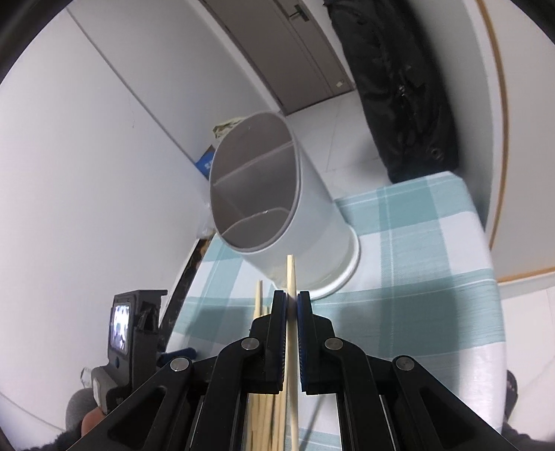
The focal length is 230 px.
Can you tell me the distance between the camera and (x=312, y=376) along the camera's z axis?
6.3 cm

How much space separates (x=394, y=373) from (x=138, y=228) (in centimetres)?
124.3

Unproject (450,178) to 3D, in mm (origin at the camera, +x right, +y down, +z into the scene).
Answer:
(224, -66, 235)

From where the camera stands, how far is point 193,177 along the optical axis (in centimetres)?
139.0

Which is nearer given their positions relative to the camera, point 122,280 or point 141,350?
point 141,350

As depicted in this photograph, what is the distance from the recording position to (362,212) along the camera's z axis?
11.48 inches

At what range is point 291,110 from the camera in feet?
7.90

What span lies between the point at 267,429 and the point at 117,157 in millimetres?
1299

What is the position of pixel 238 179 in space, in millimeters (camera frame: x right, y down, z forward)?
(-39, -46, 227)

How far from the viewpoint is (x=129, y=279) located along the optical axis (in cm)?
94.6

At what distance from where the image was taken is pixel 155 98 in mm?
1188

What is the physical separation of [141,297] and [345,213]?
0.871 feet

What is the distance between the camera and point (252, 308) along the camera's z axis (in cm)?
28.8

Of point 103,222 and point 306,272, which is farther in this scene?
point 103,222

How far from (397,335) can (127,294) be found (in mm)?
249

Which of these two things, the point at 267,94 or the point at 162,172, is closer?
the point at 162,172

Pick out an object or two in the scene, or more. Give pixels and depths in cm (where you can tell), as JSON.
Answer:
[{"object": "holder", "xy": [271, 203]}, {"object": "black bag", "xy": [401, 72], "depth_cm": 24.3}, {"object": "door", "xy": [286, 43], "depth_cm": 178.6}]

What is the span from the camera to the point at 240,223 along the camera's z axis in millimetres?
216
